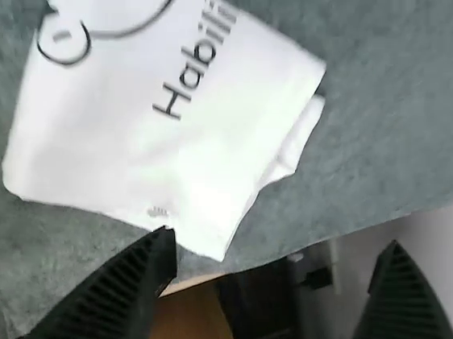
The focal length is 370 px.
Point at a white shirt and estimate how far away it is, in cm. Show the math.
Pixel: (149, 121)
Opposite edges: (24, 69), (300, 155)
Size in the image = sqrt((300 - 24)^2 + (155 - 69)^2) = 289 px
True size: about 17.7 cm
Depth = focal length * true size / size in the image = 370 * 17.7 / 289 = 22.7 cm
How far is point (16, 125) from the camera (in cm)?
20.8
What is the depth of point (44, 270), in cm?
26.7
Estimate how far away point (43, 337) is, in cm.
8.1
